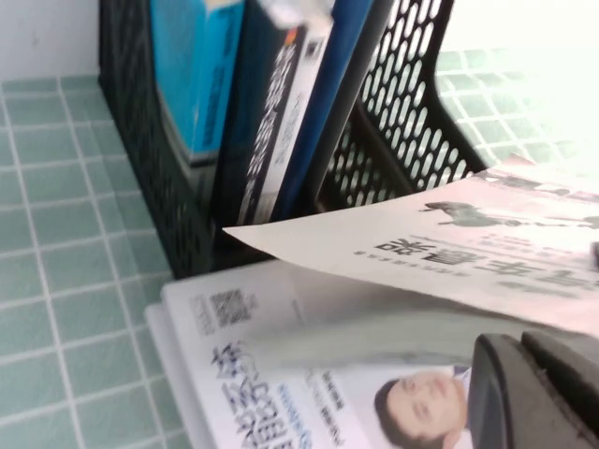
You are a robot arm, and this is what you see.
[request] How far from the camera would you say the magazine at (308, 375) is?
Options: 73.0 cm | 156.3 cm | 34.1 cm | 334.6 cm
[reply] 34.1 cm
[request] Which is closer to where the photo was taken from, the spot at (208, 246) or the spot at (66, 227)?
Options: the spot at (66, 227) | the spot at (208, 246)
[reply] the spot at (208, 246)
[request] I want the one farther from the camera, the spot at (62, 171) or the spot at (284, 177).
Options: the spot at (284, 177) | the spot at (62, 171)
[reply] the spot at (62, 171)
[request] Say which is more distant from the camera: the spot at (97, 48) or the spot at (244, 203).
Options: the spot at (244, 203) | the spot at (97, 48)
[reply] the spot at (97, 48)
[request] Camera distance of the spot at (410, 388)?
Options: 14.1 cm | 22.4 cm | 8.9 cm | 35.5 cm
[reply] 35.5 cm
